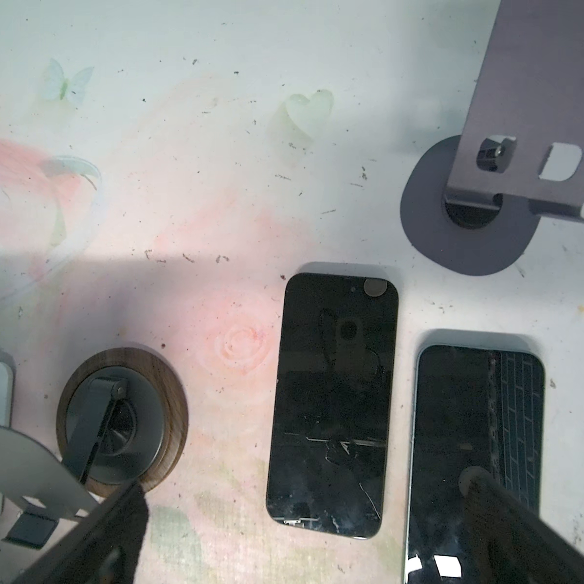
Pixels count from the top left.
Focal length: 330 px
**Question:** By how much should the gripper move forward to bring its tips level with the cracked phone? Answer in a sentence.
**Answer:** Looking down the gripper's axis, the fingertips are behind the cracked phone by 97 mm.

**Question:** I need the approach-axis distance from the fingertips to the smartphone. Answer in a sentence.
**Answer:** Counting only the direction the gripper points, the smartphone is ahead of the jaw tips by 82 mm.

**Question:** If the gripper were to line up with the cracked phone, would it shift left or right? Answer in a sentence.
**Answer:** The cracked phone lies to the gripper's right.

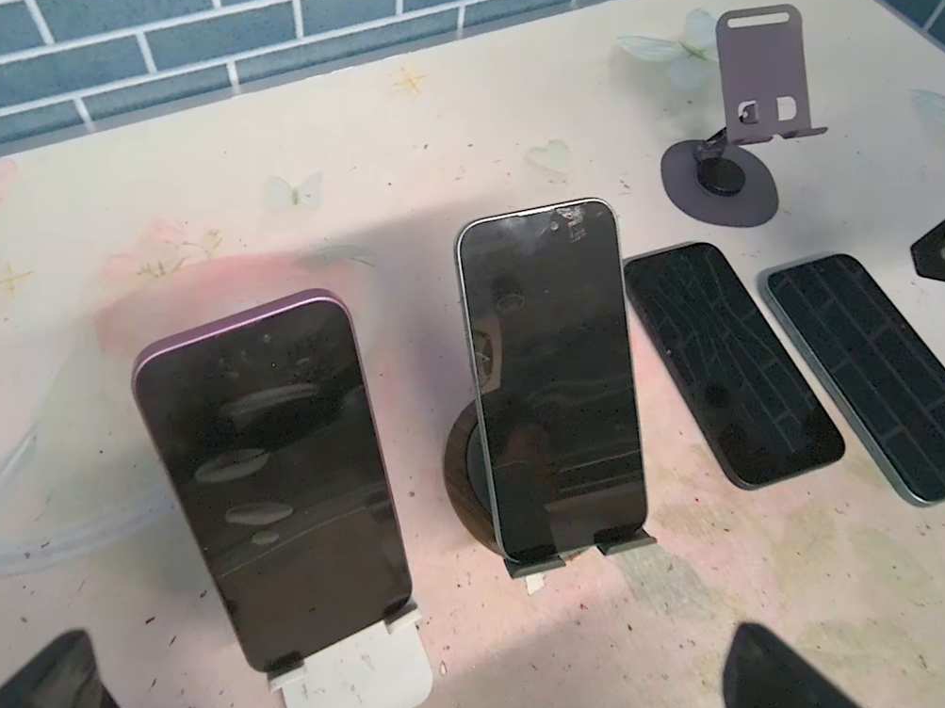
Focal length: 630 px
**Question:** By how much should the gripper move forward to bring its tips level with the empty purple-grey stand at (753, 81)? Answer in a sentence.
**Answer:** Looking down the gripper's axis, the fingertips are behind the empty purple-grey stand at (753, 81) by 352 mm.

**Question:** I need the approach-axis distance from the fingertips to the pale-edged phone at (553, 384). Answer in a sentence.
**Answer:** Counting only the direction the gripper points, the pale-edged phone at (553, 384) is ahead of the jaw tips by 162 mm.

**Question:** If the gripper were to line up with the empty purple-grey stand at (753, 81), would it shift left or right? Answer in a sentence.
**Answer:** The empty purple-grey stand at (753, 81) lies to the gripper's right.

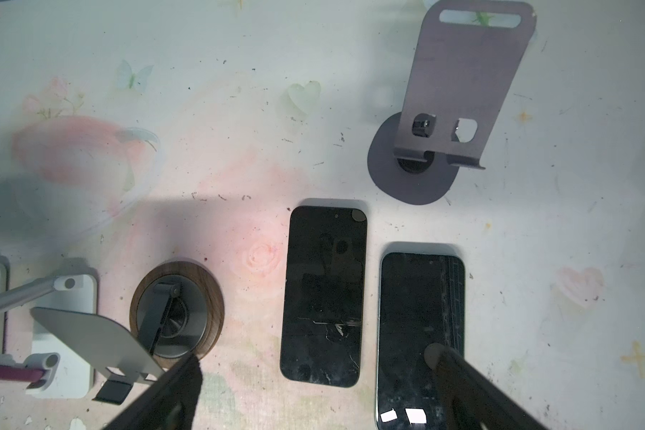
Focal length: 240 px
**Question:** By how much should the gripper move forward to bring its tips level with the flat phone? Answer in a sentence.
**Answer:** Looking down the gripper's axis, the fingertips are behind the flat phone by 108 mm.

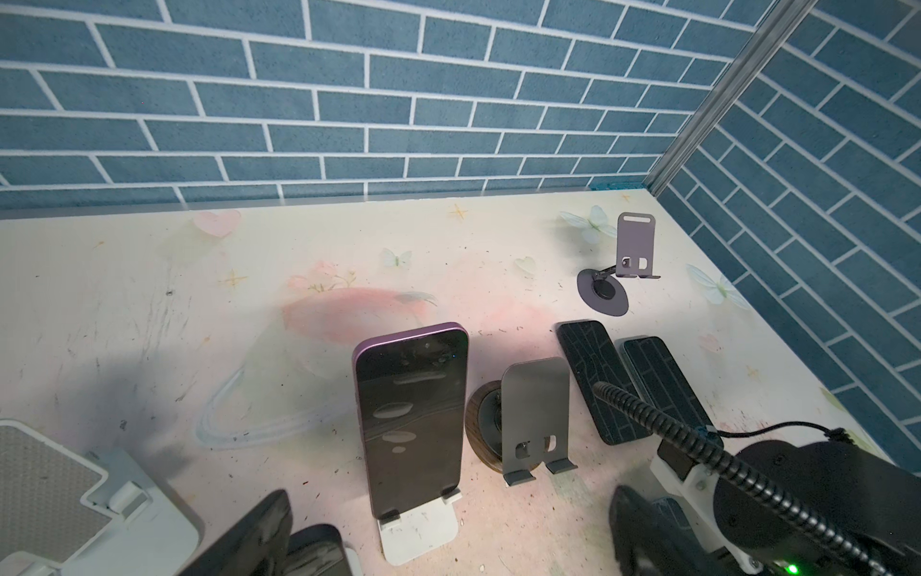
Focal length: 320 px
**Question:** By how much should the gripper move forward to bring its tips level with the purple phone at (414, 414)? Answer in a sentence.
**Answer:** Looking down the gripper's axis, the fingertips are behind the purple phone at (414, 414) by 93 mm.

